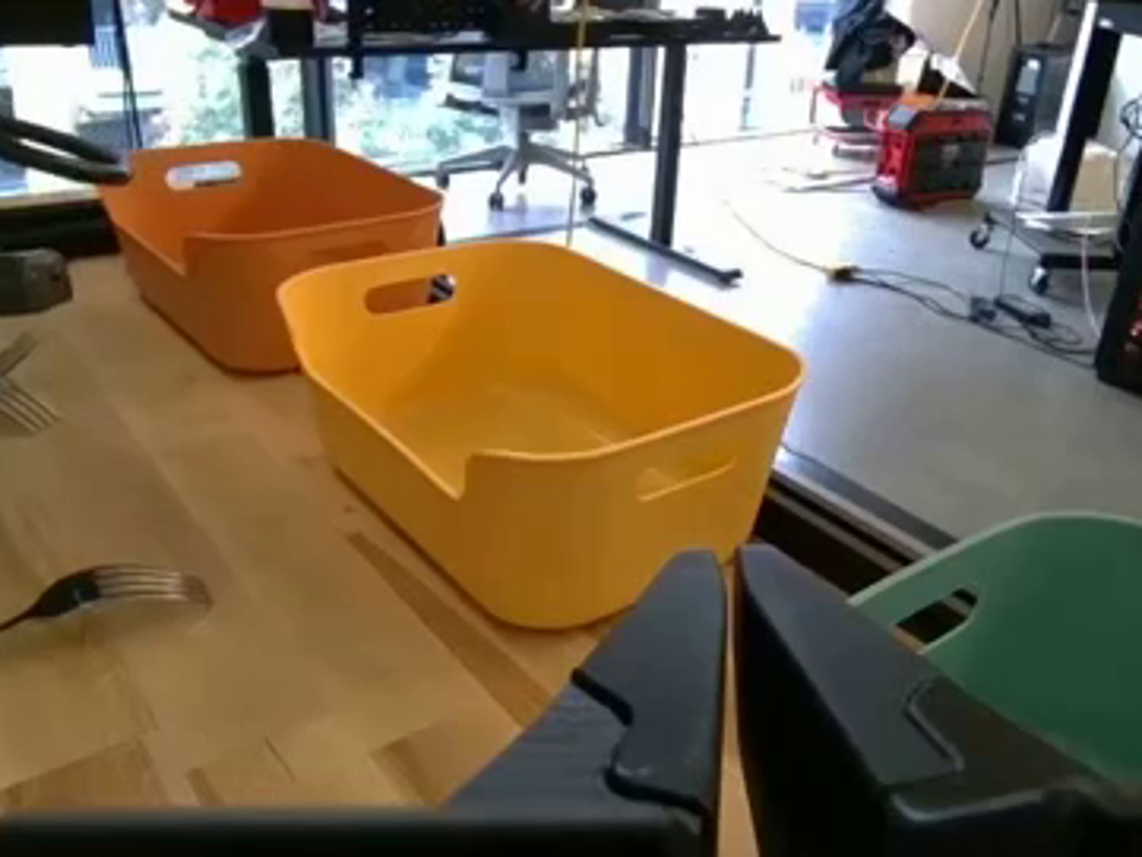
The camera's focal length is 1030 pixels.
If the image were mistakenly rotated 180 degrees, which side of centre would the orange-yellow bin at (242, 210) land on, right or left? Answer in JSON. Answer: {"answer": "right"}
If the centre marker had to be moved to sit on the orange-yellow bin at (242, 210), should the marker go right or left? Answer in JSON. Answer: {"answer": "left"}
